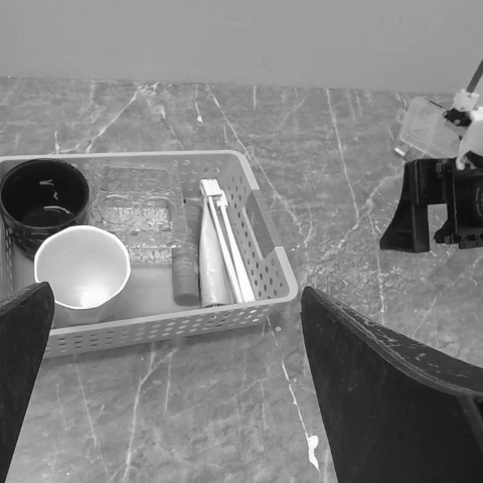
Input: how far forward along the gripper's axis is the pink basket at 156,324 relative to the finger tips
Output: Looks like 12.0cm.
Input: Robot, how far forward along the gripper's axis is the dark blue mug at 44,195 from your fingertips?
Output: Around 26.5cm to go.
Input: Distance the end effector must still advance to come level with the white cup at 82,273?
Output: Something like 15.2cm.
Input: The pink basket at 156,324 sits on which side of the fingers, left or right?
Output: The pink basket at 156,324? left.
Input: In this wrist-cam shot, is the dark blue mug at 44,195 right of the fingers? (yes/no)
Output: no
